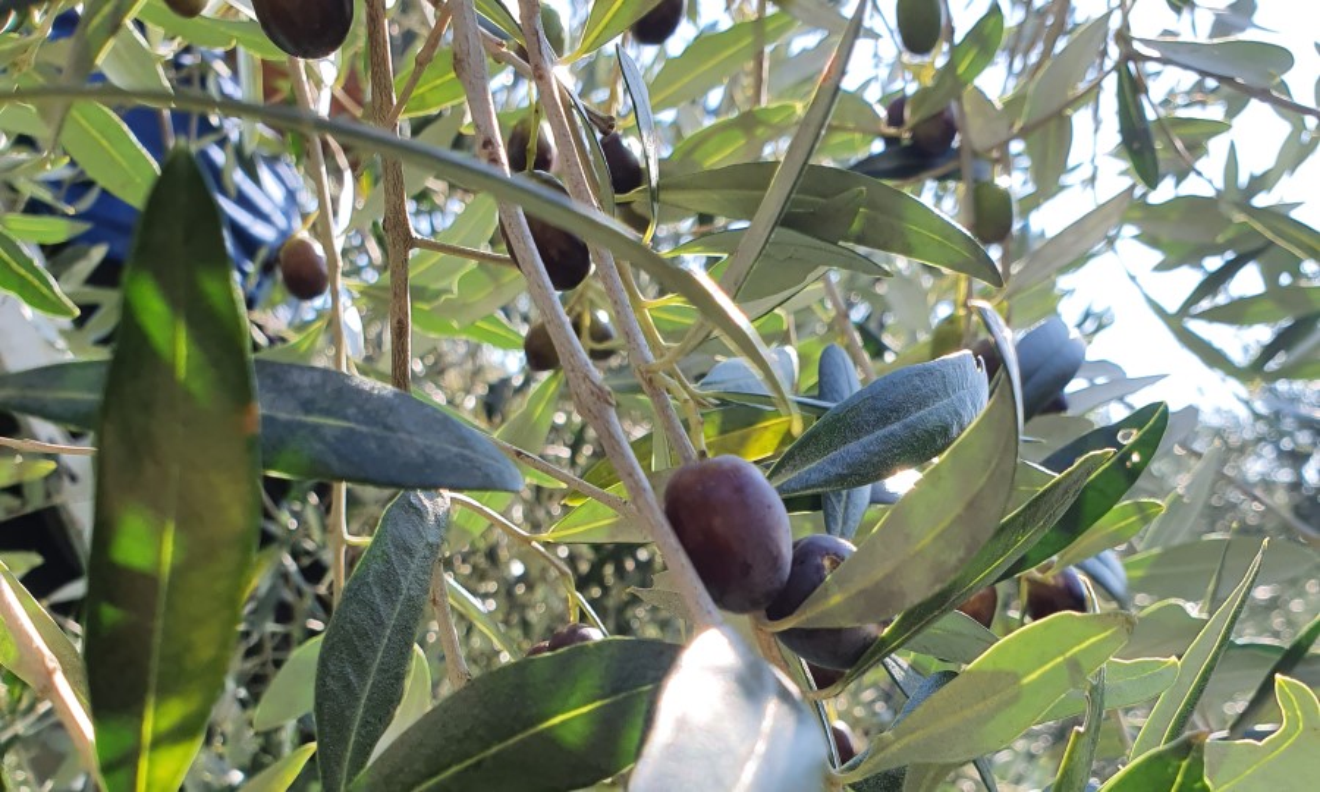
the narrow lance-shaped leaf located at (1002, 693) depth estimate:
8.9 inches
the ripe olive located at (732, 530) camera range:
9.2 inches
distance camera to the twig located at (338, 313):
14.2 inches
distance camera to point (998, 219):
17.3 inches
camera-to-green leaf located at (863, 228) distance:
11.3 inches
depth at point (990, 474):
8.5 inches
range to point (387, 643):
9.4 inches
